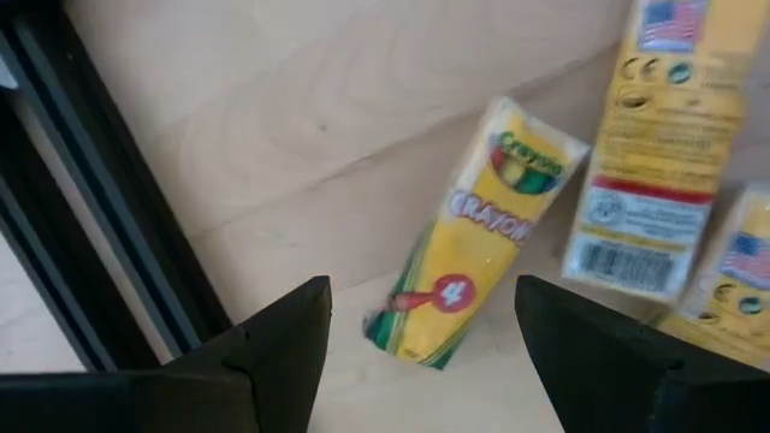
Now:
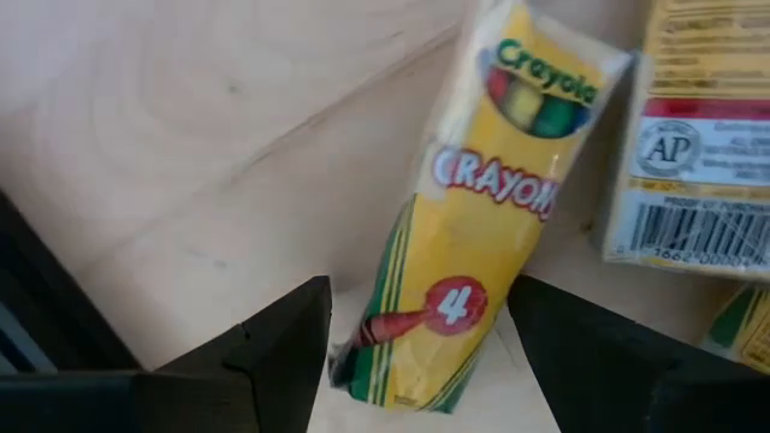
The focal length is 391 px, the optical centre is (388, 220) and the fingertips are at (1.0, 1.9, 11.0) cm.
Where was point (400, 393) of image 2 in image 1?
[408, 348]
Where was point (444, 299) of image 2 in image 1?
[446, 287]
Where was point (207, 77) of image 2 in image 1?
[306, 118]
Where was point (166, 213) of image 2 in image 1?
[261, 205]
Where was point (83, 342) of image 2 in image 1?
[194, 288]
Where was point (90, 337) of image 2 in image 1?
[198, 286]
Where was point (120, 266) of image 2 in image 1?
[223, 237]
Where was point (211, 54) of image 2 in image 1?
[311, 104]
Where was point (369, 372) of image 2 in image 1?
[390, 330]
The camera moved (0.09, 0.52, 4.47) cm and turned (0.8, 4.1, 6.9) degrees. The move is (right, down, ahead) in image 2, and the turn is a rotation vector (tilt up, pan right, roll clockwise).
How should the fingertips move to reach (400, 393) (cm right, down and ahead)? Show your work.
Match in image 1: (408, 348)
Lens distortion: small
With the camera's turn undone = (408, 348) rotated by (-0.8, -4.1, -6.9) degrees = (396, 352)
Disparity in y = 352 - 393 = -41 px
Pixels from centre = 352 - 220 = 132 px
Depth = (focal length × move down - pixels from centre × move ahead) / disparity = (391 × 0.52 - 132 × 4.47) / (-41) = (203.32 - 590.04) / (-41) = -386.72 / (-41) = 9.4 cm
Right of the camera = (x - centre x) × depth / focal length = (400 - 388) × 9.4 / 391 = 0.3 cm
Down from the camera = (y - centre y) × depth / focal length = (393 - 220) × 9.4 / 391 = 4.2 cm
From the fingertips = (right, down, depth) - fingertips = (0.3, 4.2, 9.4) - (1.0, 1.9, 11.0) = (-0.7, 2.3, -1.6) cm
Between the fingers? maybe
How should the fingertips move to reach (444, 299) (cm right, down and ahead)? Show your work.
Match in image 1: (446, 287)
Lens distortion: small
With the camera's turn undone = (446, 287) rotated by (-0.8, -4.1, -6.9) degrees = (426, 286)
Disparity in x = 426 - 444 = -18 px
Pixels from centre = 426 - 388 = 38 px
Depth = (focal length × move right - pixels from centre × move ahead) / disparity = (391 × 0.09 - 38 × 4.47) / (-18) = (35.19 - 169.86) / (-18) = -134.67 / (-18) = 7.5 cm
Right of the camera = (x - centre x) × depth / focal length = (444 - 388) × 7.5 / 391 = 1.1 cm
Down from the camera = (y - centre y) × depth / focal length = (299 - 220) × 7.5 / 391 = 1.5 cm
From the fingertips = (right, down, depth) - fingertips = (1.1, 1.5, 7.5) - (1.0, 1.9, 11.0) = (0.1, -0.4, -3.5) cm
Between the fingers? maybe
